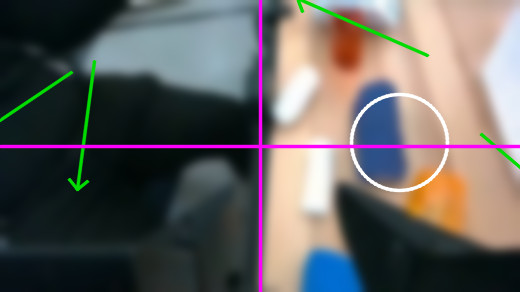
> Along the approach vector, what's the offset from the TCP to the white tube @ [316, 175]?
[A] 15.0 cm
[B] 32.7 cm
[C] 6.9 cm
[A]
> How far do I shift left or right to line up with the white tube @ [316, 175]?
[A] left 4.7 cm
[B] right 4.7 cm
[B]
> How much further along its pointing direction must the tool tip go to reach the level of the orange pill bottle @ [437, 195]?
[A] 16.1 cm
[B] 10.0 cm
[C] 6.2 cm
[B]
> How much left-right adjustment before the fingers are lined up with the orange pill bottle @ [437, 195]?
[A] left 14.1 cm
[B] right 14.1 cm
[B]
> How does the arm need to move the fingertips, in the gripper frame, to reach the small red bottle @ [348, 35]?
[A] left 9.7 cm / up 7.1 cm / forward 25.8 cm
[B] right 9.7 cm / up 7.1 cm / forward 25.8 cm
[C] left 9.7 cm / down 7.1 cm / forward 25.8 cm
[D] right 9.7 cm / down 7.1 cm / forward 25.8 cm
[B]
